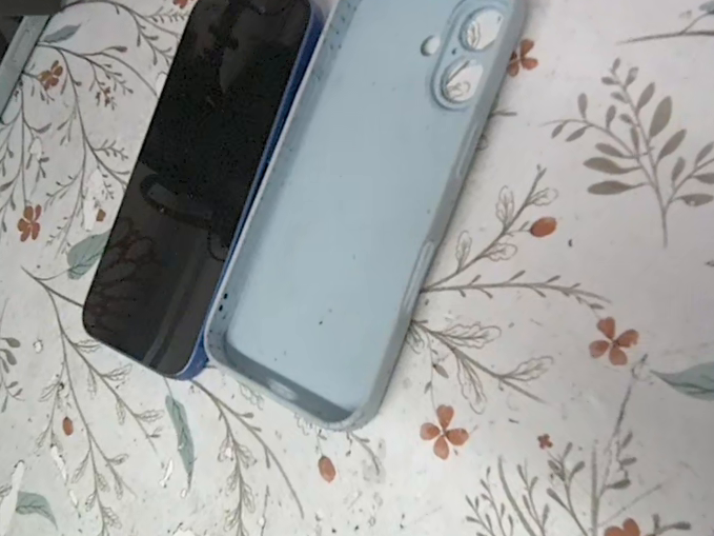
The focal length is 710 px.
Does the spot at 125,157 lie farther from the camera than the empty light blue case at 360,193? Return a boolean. true
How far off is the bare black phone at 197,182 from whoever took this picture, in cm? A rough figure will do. It's roughly 28 centimeters from the lens.
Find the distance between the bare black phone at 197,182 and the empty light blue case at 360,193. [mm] roughly 72 millimeters
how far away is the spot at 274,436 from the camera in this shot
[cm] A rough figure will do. Close to 24 centimeters.
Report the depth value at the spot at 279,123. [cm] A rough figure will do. 27 centimeters or so.
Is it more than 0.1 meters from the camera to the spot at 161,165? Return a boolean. true
